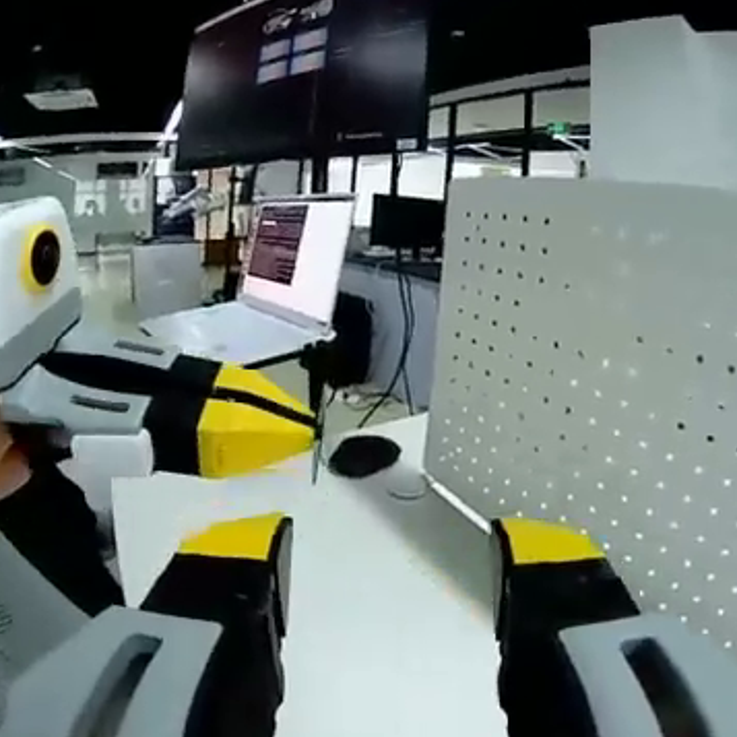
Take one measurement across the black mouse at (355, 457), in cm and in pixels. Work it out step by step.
True size ≈ 9.2 cm
Opposite edges: (331, 457), (399, 457)
Size in the image = 399 - 331 = 68 px
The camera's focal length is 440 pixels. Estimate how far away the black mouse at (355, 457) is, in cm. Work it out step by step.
Distance from the camera = focal length × true size / size in the image = 440 × 9.2 / 68 = 59.5 cm
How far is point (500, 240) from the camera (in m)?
0.401
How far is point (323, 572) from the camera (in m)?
0.366
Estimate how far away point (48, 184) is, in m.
4.288
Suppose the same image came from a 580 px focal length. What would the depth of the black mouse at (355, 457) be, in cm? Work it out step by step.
Distance from the camera = focal length × true size / size in the image = 580 × 9.2 / 68 = 78.5 cm
